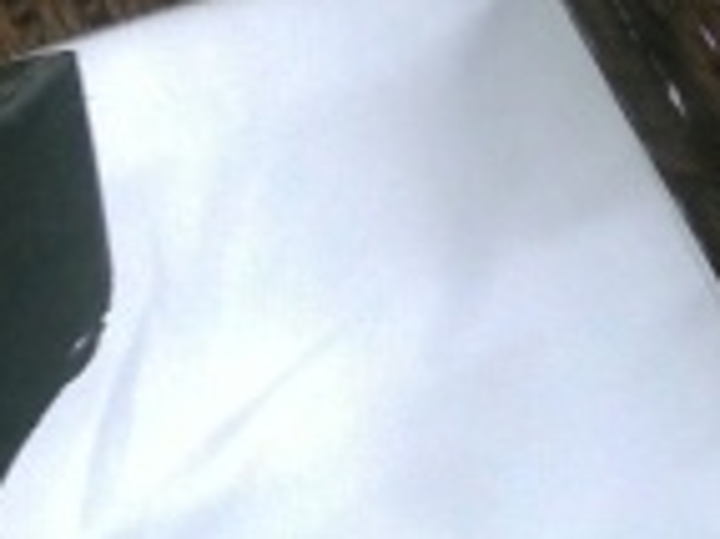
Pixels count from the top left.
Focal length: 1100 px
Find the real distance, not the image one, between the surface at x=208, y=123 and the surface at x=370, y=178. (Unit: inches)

About 1.2 in

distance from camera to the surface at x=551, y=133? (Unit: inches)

About 8.1 in

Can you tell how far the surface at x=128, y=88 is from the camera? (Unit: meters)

About 0.205 m

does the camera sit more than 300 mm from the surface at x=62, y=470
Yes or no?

No

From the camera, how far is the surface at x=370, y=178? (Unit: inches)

About 8.0 in

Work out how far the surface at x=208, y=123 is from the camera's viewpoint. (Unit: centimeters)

About 20.4 cm

